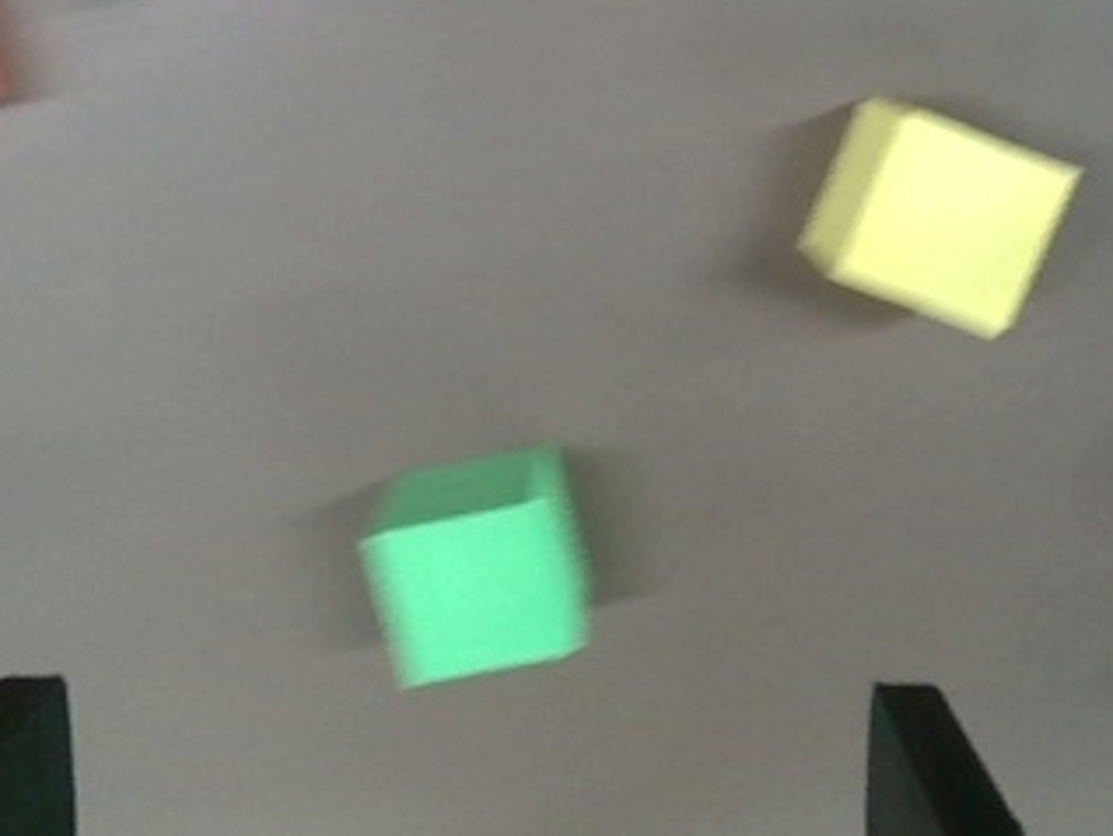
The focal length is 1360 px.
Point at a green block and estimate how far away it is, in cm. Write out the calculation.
Position in the image: (474, 564)
Edge pixels: (455, 462), (496, 668)
Apparent size = √((496 − 455)² + (668 − 462)²) = 210 px
Actual size ≈ 7.9 cm
Depth = focal length × actual size ÷ apparent size = 1360 × 7.9 ÷ 210 = 51.2 cm
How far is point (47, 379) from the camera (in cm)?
53.2
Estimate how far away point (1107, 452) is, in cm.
53.8
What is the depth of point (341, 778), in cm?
56.4
